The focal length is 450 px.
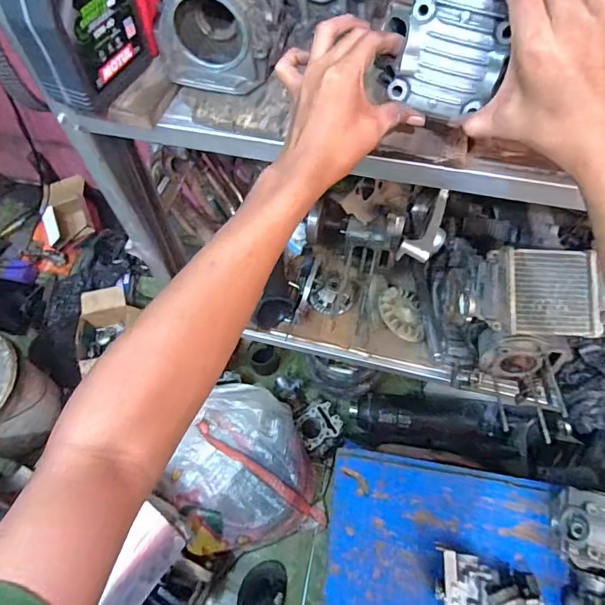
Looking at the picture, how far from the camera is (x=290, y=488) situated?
1153 mm

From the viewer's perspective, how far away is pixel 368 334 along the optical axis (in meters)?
0.97

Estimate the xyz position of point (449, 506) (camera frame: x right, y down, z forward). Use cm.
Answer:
(26.6, 36.4, 86.4)

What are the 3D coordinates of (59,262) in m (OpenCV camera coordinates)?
(-0.881, -0.150, 1.597)

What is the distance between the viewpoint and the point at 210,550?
108.9 cm

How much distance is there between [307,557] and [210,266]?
115.1 cm

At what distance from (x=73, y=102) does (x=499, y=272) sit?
0.64 m

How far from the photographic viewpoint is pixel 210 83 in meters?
0.49

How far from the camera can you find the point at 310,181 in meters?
0.35

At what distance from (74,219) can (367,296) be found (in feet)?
3.99

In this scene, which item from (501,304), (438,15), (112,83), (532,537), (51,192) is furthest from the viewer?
(51,192)

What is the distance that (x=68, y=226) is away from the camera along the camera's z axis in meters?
1.62

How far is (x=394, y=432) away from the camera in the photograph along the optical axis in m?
1.27

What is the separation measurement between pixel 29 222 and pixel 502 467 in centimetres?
178.8

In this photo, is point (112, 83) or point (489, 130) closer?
point (489, 130)

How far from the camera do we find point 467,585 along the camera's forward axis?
762 mm

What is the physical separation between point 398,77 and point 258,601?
4.035 feet

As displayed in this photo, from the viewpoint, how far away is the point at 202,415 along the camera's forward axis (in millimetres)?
1226

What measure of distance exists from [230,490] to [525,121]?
1.06 m

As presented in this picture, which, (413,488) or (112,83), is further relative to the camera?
(413,488)

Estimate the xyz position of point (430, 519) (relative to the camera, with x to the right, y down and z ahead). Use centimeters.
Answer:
(22.6, 38.0, 85.1)

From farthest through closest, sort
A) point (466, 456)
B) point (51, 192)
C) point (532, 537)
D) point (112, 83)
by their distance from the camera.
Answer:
1. point (51, 192)
2. point (466, 456)
3. point (532, 537)
4. point (112, 83)

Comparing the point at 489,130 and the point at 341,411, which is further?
the point at 341,411
